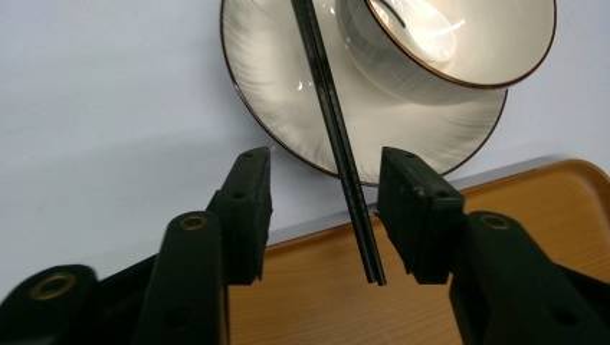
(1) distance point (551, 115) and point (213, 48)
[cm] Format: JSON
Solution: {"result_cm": 25}
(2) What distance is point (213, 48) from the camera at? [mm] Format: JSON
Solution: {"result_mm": 191}
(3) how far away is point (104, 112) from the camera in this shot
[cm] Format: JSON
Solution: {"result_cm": 17}
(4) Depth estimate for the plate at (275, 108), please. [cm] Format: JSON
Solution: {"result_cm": 18}
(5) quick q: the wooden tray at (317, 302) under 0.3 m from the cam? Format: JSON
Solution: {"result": true}
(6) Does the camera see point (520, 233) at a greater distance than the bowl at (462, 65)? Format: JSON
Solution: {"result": false}
